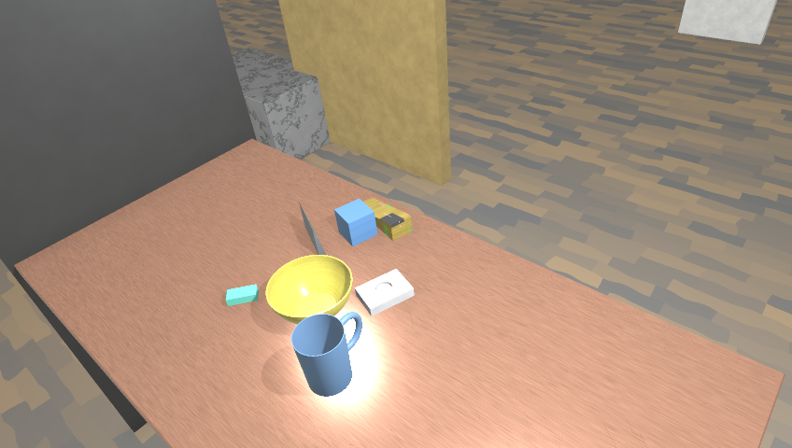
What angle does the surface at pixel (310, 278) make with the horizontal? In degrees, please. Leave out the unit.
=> 52
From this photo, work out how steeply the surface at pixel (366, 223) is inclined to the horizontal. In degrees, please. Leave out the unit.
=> 90
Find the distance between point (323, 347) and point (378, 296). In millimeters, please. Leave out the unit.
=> 128
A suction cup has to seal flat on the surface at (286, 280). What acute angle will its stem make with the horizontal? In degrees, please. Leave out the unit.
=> 27
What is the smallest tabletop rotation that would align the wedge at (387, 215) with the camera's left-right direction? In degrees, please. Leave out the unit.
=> 56
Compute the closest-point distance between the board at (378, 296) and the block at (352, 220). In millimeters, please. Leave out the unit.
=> 115
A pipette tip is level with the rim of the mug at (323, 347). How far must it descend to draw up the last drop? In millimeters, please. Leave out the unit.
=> 92
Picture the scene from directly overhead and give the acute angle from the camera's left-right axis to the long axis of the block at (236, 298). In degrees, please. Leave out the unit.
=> 10
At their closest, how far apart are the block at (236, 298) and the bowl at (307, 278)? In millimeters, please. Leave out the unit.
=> 46
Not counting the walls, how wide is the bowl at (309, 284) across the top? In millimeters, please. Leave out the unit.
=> 131
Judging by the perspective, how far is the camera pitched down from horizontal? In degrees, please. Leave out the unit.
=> 38
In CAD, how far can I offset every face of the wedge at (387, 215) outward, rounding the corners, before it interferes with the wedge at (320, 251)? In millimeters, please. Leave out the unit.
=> 97
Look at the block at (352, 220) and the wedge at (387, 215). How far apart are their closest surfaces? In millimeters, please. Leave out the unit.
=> 11
